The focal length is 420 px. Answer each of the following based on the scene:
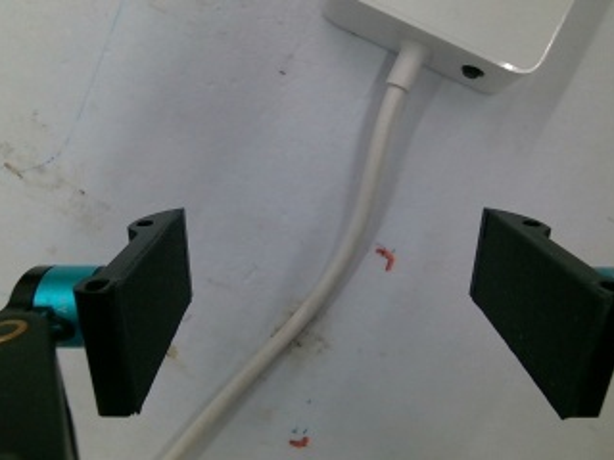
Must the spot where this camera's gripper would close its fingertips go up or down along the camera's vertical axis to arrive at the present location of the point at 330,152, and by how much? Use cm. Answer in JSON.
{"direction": "up", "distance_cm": 4.2}

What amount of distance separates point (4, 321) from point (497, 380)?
0.642 feet

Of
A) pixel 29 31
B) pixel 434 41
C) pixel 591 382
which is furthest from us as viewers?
pixel 29 31

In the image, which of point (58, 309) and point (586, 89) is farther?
point (586, 89)

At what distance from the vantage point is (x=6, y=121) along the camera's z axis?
183mm

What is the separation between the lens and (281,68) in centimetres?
18.0

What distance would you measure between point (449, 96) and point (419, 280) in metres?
0.08

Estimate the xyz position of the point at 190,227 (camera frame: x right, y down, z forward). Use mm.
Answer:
(-53, -1, 187)

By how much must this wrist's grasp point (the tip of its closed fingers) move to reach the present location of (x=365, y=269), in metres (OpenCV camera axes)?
(0.020, 0.010, 0.075)

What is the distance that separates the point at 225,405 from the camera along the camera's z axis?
0.19 meters

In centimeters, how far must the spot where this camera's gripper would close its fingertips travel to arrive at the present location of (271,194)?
7.9

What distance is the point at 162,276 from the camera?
0.301 ft

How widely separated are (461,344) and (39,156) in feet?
0.69

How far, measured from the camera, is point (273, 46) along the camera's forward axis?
0.18m

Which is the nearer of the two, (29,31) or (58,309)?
(58,309)

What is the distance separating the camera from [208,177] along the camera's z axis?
0.18m

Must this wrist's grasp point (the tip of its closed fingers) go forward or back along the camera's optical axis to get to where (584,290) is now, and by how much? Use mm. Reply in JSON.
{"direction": "back", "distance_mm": 40}

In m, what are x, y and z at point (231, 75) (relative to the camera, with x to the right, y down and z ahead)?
(-0.033, -0.067, 0.181)

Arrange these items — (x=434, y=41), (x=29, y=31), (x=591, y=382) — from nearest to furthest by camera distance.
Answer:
1. (x=591, y=382)
2. (x=434, y=41)
3. (x=29, y=31)

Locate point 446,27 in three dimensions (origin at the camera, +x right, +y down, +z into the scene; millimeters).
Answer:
(50, -73, 150)

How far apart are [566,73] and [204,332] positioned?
0.20 meters

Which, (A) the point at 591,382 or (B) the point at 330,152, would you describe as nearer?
(A) the point at 591,382

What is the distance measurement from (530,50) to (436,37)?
34 millimetres

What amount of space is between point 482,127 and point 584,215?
60mm

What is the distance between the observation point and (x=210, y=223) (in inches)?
7.37

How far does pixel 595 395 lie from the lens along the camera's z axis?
7.5 centimetres

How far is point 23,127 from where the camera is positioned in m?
0.18
